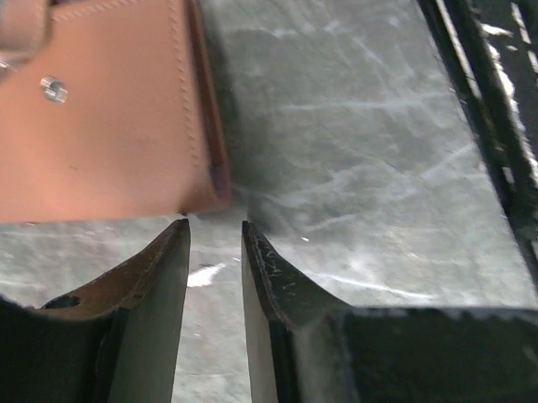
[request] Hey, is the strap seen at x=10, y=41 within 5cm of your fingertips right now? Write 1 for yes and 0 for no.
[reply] 0
